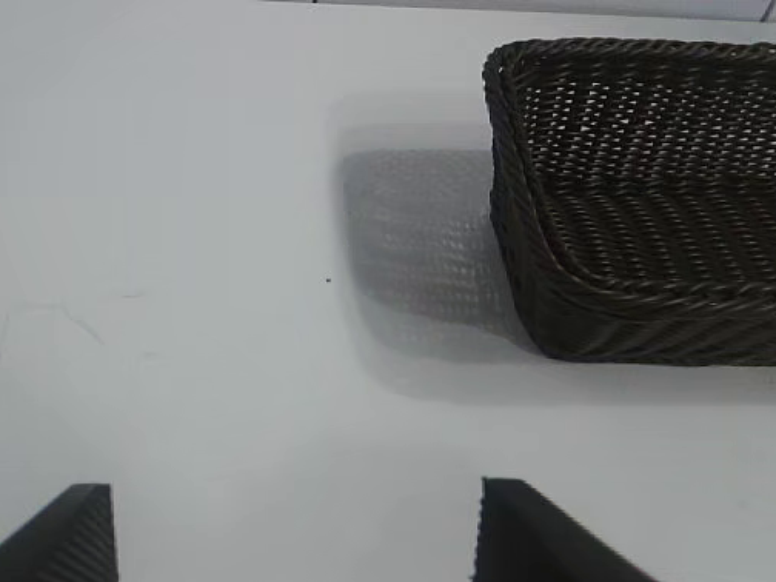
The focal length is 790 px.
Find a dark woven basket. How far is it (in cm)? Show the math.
Pixel: (641, 150)
Endpoints: (635, 40), (635, 361)
Size in the image = 361 − 40 = 321 px
Real size ≈ 18.6 cm
Depth = focal length × real size / size in the image = 790 × 18.6 / 321 = 45.8 cm
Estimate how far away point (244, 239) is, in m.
0.489
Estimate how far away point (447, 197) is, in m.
0.526
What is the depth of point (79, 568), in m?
0.101
